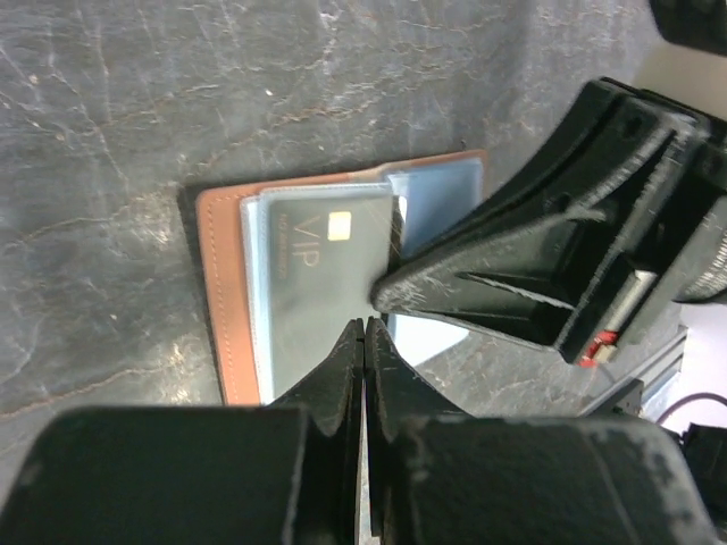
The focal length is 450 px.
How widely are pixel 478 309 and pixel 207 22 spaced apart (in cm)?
14.7

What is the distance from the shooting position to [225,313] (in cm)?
15.9

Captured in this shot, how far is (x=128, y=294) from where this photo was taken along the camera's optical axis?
0.141 meters

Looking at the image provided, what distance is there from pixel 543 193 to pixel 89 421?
0.165 m

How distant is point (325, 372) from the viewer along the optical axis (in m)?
0.098

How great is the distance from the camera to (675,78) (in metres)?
0.167

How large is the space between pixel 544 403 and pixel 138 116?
1.169 ft

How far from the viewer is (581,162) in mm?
161

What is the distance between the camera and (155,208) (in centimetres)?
14.1

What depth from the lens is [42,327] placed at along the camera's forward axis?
0.417ft

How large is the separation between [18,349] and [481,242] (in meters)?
0.153

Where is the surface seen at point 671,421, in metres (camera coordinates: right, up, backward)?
(0.478, -0.235, -0.698)

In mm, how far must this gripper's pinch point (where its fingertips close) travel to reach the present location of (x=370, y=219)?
53

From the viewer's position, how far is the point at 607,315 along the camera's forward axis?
0.556ft

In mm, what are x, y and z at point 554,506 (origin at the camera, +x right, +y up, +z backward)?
(12, -15, -29)

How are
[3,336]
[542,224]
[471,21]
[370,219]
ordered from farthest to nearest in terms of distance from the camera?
[471,21]
[370,219]
[542,224]
[3,336]

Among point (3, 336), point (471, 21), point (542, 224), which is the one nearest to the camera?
point (3, 336)

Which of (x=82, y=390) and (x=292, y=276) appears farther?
(x=292, y=276)

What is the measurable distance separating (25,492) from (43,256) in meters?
0.118

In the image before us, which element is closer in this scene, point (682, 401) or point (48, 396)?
point (48, 396)

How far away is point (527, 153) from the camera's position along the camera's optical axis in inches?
11.00

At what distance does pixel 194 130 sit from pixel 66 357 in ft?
0.264

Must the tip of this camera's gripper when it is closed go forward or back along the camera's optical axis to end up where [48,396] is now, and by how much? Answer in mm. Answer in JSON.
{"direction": "back", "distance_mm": 18}

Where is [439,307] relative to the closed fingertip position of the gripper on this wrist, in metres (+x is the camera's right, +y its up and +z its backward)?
(0.031, 0.006, -0.040)

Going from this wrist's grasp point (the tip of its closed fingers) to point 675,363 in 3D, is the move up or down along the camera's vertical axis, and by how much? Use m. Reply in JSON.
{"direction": "down", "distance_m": 0.114}

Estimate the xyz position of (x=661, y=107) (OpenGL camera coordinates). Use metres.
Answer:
(0.096, 0.055, -0.145)

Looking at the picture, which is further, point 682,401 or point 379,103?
point 682,401
